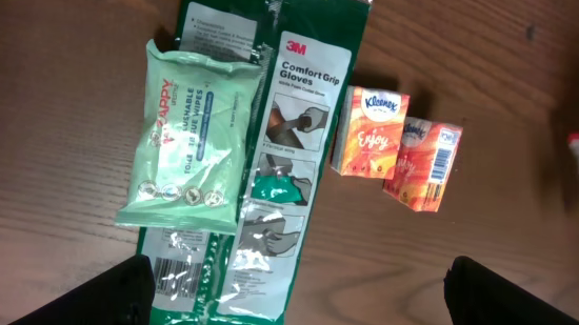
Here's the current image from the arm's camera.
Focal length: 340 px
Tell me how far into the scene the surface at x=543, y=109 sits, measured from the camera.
358 millimeters
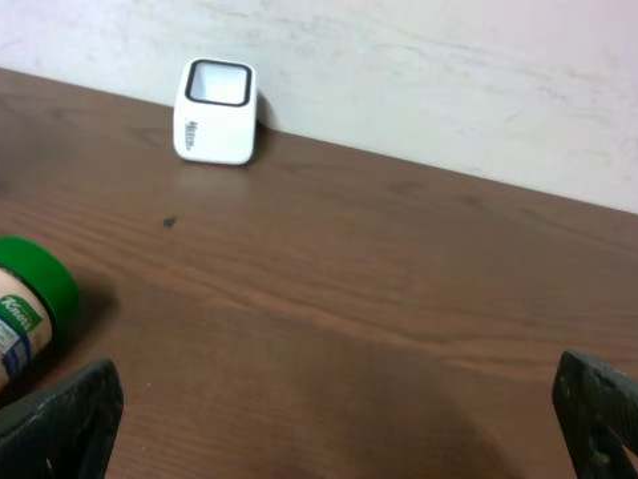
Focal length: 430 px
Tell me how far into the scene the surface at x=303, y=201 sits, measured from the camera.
462 millimeters
